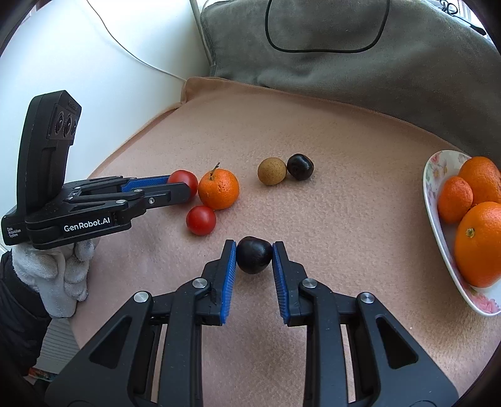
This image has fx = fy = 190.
camera range to the dark plum ... 115 mm
the brown round fruit span across ... 26 mm
the brown round fruit distance from lens ... 167 mm
